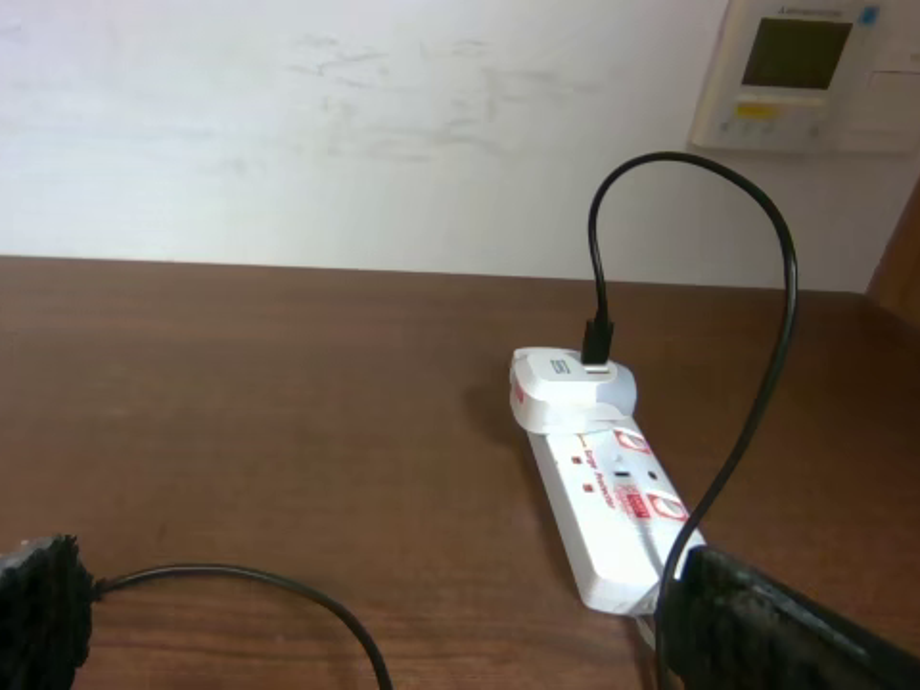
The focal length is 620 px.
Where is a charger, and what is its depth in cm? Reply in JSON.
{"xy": [257, 577], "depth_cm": 29.5}
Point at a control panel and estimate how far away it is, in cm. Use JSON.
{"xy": [802, 68], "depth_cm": 52.7}
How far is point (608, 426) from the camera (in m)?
0.364
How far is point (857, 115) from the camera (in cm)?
55.2
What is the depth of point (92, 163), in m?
0.566
